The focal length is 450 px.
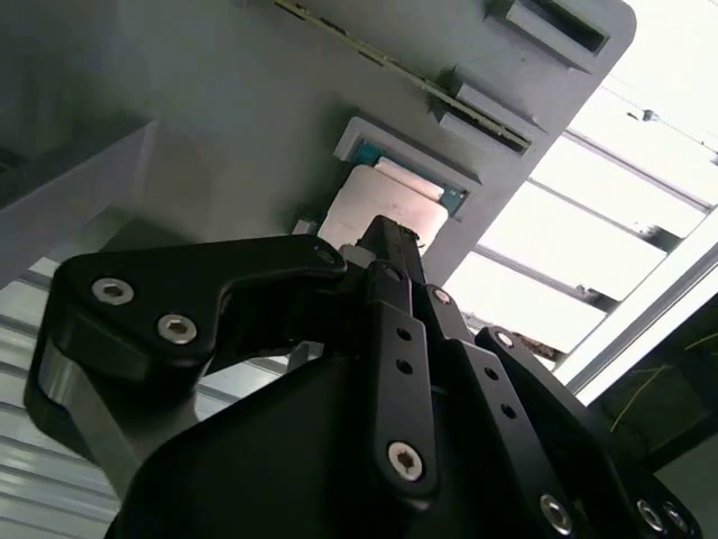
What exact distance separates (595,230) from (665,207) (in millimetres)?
30

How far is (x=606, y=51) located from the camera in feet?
0.445

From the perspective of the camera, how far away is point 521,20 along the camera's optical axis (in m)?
0.131

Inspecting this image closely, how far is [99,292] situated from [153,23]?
13.1cm

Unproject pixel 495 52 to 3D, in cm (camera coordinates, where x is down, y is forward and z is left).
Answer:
(-7.6, 15.6, -4.9)

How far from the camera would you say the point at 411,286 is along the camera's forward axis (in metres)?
0.131

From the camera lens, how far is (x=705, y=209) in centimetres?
19.2

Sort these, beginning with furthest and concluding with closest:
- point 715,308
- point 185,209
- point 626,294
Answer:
point 715,308 → point 626,294 → point 185,209

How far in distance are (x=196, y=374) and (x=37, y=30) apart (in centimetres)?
16.6

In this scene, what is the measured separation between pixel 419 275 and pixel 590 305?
0.131 meters

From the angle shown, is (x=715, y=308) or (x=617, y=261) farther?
(x=715, y=308)

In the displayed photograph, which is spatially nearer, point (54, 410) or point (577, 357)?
point (54, 410)

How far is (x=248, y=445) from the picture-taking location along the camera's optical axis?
6.2 cm

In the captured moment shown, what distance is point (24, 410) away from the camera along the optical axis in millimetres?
286

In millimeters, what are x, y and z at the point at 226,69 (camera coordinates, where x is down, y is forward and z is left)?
(-74, 164, 49)

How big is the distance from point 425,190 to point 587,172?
0.073m

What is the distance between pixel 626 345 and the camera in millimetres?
233

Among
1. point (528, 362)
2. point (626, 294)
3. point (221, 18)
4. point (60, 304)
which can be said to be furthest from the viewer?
point (626, 294)

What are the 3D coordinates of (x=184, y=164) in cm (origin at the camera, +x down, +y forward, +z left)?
(-4.3, 18.5, 7.2)

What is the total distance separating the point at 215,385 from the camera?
265mm

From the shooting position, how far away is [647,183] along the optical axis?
0.188 meters

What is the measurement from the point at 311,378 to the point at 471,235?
133 mm

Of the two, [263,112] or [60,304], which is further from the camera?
[263,112]
